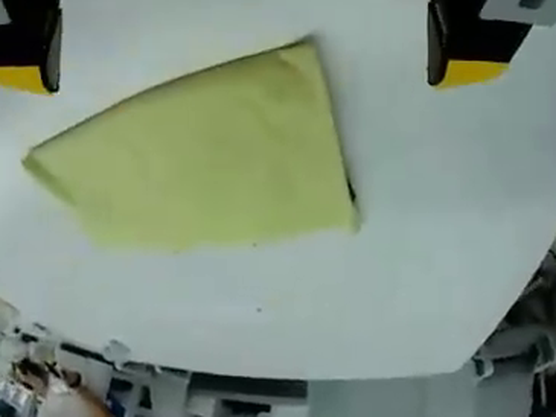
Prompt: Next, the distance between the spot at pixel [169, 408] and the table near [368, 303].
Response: 2.133 m

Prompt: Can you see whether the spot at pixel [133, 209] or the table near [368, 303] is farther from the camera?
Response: the table near [368, 303]

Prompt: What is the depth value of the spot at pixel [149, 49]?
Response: 0.221 m

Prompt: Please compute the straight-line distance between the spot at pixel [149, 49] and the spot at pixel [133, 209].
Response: 0.213 m

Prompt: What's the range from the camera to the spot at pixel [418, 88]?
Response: 0.226 m

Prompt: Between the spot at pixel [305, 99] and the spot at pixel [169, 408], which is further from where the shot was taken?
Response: the spot at pixel [169, 408]

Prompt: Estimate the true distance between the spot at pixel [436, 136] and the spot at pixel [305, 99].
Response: 0.119 m

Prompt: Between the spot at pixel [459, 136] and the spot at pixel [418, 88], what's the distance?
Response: 0.063 m

